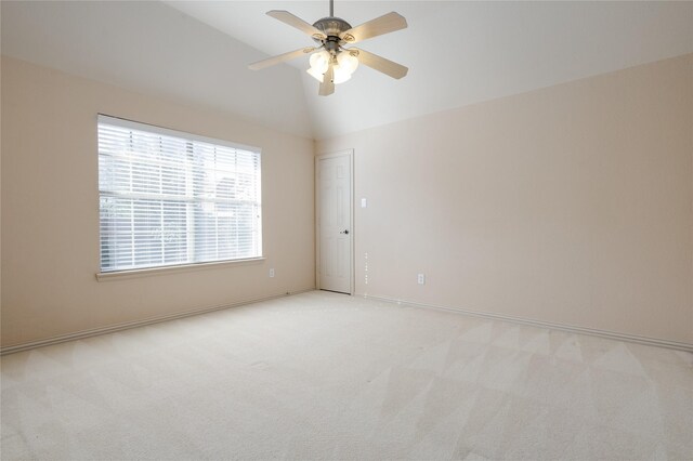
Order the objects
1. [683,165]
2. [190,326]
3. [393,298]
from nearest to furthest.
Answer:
[683,165] < [190,326] < [393,298]

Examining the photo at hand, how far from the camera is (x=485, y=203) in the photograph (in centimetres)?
386

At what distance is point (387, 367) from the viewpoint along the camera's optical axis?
8.40ft

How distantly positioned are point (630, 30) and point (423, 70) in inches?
69.9

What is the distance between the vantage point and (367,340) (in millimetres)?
3162

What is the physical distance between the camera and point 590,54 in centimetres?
306

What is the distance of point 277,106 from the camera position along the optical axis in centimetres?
459

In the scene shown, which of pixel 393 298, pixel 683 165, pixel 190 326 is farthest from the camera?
pixel 393 298

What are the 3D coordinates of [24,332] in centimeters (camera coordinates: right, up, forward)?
(-274, -87, 290)

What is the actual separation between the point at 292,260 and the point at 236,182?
144 cm

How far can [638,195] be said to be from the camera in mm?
3021

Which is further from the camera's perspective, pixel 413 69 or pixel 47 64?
pixel 413 69

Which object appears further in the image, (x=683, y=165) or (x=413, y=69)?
(x=413, y=69)

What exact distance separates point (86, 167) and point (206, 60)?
1.60 meters

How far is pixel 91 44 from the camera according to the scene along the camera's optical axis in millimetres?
3000

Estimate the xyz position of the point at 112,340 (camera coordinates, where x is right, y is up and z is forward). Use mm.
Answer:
(-2179, -1021, 3160)

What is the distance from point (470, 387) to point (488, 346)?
0.86 meters

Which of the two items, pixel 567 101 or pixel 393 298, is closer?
pixel 567 101

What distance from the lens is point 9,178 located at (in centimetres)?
281

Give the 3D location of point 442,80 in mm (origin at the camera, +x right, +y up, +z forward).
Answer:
(1068, 1671, 3789)

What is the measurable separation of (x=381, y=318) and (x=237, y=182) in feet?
8.41

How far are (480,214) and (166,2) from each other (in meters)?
3.76

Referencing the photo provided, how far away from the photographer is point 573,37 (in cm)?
300
